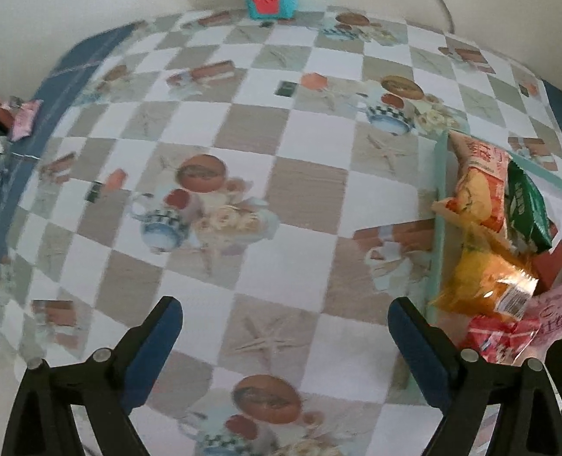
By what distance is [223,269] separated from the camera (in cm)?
20.7

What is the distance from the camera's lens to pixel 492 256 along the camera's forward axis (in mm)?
137

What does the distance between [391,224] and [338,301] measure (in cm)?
7.7

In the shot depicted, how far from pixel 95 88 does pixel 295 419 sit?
20.20 inches

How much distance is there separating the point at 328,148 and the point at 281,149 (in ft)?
0.142

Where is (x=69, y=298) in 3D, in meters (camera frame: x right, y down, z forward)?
(-0.220, 0.074, 0.207)

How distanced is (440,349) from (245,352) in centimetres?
14.8

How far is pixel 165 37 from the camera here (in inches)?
13.54

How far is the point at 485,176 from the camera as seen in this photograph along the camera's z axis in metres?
0.150

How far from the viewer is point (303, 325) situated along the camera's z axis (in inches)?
7.38

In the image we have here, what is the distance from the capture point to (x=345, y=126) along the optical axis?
242mm

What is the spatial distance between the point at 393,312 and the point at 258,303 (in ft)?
0.375

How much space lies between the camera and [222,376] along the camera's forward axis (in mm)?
178

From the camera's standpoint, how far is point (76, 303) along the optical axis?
0.672 ft

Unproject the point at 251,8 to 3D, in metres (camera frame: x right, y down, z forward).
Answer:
(-0.047, -0.342, 0.312)

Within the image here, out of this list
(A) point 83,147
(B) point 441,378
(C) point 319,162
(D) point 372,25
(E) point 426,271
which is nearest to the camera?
(B) point 441,378

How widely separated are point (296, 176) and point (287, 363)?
0.152 m

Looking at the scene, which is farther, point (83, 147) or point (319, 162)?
point (83, 147)

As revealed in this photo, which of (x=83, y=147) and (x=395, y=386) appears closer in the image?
(x=395, y=386)

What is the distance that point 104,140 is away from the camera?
0.270 meters

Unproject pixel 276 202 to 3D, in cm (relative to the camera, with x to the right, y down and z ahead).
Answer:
(-0.3, -2.1, 22.1)

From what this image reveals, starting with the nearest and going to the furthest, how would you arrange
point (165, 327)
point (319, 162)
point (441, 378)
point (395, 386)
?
1. point (441, 378)
2. point (165, 327)
3. point (395, 386)
4. point (319, 162)

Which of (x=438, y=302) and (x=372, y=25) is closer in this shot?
(x=438, y=302)
